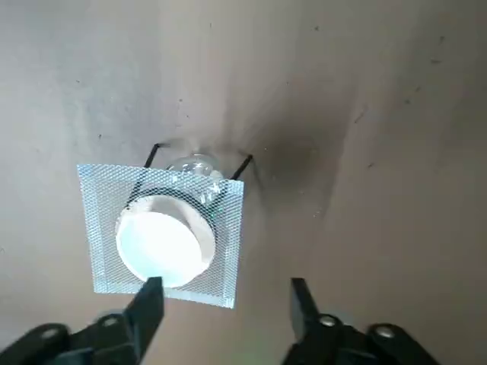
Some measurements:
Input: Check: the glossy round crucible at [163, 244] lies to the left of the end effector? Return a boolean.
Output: True
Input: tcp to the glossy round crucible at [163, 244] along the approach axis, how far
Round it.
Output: 7 cm
